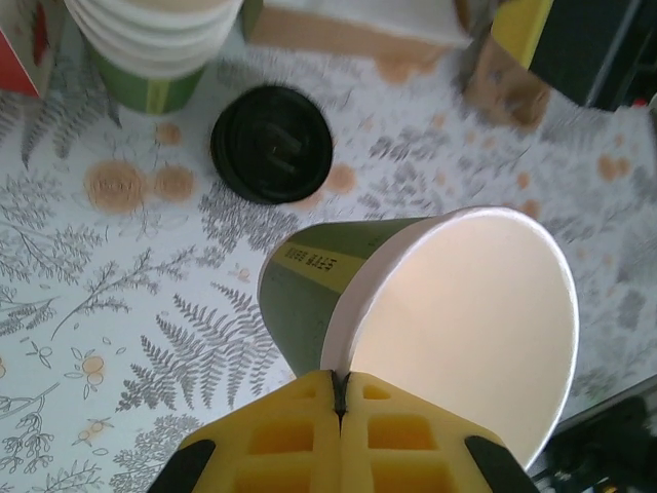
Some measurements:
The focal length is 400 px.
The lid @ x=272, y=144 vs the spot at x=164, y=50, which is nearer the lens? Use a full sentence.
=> Of the lid @ x=272, y=144 and the spot at x=164, y=50, the lower depth value goes to the spot at x=164, y=50.
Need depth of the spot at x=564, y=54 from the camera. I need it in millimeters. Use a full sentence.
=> The spot at x=564, y=54 has a depth from the camera of 188 millimetres.
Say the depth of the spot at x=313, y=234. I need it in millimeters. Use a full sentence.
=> In this image, the depth of the spot at x=313, y=234 is roughly 147 millimetres.
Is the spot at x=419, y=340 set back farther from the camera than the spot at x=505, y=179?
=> no
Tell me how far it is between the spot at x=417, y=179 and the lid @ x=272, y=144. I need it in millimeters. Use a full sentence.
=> The Euclidean distance from the spot at x=417, y=179 to the lid @ x=272, y=144 measures 167 millimetres.
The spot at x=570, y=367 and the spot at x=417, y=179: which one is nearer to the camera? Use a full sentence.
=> From the camera's viewpoint, the closer of the spot at x=570, y=367 and the spot at x=417, y=179 is the spot at x=570, y=367.
